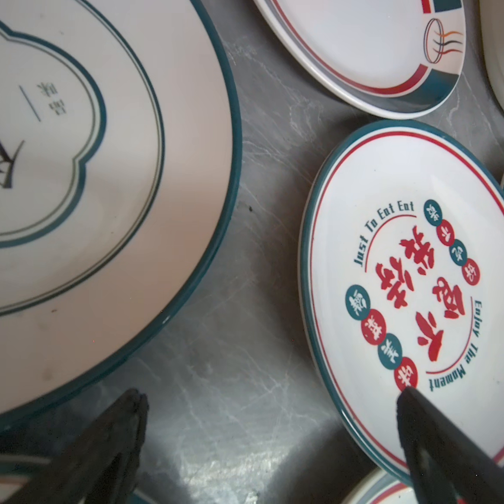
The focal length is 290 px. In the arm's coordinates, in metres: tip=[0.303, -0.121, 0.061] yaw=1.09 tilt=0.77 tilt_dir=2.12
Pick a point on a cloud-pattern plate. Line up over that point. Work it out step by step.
Cloud-pattern plate: pixel (1, 165)
Spot straight below the gripper: (222, 371)
Error right in the picture ≈ -0.089 m
Error up in the picture ≈ 0.079 m
Picture right, in the arm's axes = (cos(yaw), sin(yaw)) = (cos(1.09), sin(1.09)) = (0.462, 0.887)
Picture up, in the arm's axes = (-sin(yaw), cos(yaw)) = (-0.887, 0.462)
Move = error right × picture right + error up × picture up = -0.089 × (0.462, 0.887) + 0.079 × (-0.887, 0.462) = (-0.111, -0.042) m
Goal = tip + move = (0.303, -0.121) + (-0.111, -0.042) = (0.192, -0.163) m
Distance to move = √((-0.111)² + (-0.042)²) = 0.119 m
Lined up before moving (within 0.02 m)? 0.119 ≥ 0.02, so no
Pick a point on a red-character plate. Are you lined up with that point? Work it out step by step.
Red-character plate: pixel (422, 295)
Spot straight below the gripper: (222, 371)
Error right in the picture ≈ 0.132 m
Error up in the picture ≈ 0.033 m
Picture right, in the arm's axes = (cos(yaw), sin(yaw)) = (cos(1.09), sin(1.09)) = (0.462, 0.887)
Picture up, in the arm's axes = (-sin(yaw), cos(yaw)) = (-0.887, 0.462)
Move = error right × picture right + error up × picture up = 0.132 × (0.462, 0.887) + 0.033 × (-0.887, 0.462) = (0.032, 0.132) m
Goal = tip + move = (0.303, -0.121) + (0.032, 0.132) = (0.335, 0.011) m
Distance to move = √(0.032² + 0.132²) = 0.136 m
Lined up (within 0.02 m)? 0.136 ≥ 0.02, so no
